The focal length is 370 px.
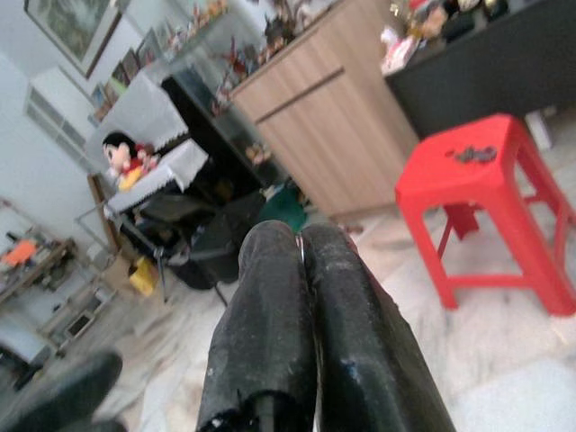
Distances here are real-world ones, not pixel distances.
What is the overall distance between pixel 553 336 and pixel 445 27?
1.017m

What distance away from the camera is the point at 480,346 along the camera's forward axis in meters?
0.938

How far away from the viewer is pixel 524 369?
33.07 inches

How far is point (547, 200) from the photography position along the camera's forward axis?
0.975 m

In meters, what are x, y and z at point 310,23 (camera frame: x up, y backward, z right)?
(0.703, -1.351, 0.089)

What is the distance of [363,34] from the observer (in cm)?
132.0

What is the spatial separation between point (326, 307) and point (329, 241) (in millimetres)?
20

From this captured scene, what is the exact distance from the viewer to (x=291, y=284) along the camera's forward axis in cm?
6.5

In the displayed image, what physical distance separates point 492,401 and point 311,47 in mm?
1147

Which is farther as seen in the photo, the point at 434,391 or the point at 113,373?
the point at 113,373

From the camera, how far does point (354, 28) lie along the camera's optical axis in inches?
50.80

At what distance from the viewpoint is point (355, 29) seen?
4.255ft

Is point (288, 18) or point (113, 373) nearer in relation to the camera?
point (113, 373)

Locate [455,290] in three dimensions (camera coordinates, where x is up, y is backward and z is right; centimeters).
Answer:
(-24.1, -111.3, 52.2)

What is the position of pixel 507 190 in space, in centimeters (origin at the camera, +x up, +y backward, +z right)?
(4.7, -77.6, 47.5)

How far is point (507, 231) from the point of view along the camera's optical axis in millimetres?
814

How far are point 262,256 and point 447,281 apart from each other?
1066mm

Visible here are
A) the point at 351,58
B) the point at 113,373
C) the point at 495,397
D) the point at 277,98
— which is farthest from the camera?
the point at 277,98

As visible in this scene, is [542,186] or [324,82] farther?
[324,82]

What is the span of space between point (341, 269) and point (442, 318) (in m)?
1.142

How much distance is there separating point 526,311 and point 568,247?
0.748 feet

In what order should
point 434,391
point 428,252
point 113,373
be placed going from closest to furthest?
point 434,391
point 113,373
point 428,252

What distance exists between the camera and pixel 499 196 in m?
0.779
